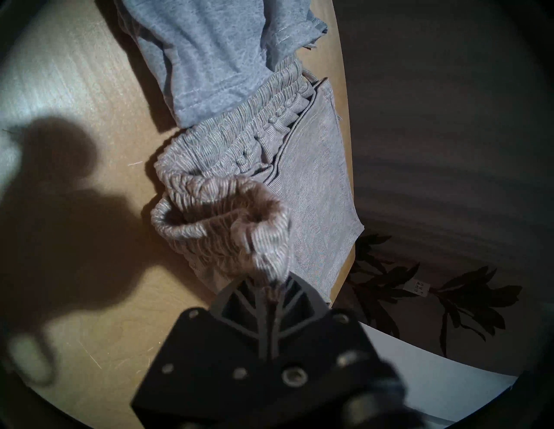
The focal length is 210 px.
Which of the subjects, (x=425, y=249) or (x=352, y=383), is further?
(x=425, y=249)

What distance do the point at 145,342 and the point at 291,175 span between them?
0.227 metres

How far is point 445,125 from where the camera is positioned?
66.9 cm

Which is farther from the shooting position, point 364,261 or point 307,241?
point 364,261

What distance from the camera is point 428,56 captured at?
553 mm

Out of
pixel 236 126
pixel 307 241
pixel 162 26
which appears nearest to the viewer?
pixel 162 26

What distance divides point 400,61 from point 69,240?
93.0 cm

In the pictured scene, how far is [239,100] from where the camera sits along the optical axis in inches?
5.03

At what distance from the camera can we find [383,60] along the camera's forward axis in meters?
0.650

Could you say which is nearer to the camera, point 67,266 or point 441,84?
point 67,266

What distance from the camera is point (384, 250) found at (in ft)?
4.272

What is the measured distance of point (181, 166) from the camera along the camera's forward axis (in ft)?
0.445

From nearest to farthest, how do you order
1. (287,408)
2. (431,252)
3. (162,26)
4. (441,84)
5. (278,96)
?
(287,408) < (162,26) < (278,96) < (441,84) < (431,252)

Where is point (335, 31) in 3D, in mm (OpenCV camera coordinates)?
(93, -271, 271)

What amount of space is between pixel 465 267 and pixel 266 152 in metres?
1.461

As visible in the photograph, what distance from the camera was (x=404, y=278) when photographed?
104.6 centimetres

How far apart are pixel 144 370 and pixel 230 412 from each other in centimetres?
19.2

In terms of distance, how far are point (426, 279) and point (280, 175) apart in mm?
1193

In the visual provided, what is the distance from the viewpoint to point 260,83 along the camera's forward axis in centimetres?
13.8

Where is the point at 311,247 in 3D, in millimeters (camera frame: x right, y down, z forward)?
(65, 57, 353)

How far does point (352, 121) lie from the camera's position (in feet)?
2.905

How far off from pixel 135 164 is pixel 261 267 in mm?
105

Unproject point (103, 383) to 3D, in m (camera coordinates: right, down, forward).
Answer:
(-0.142, 0.143, 0.132)
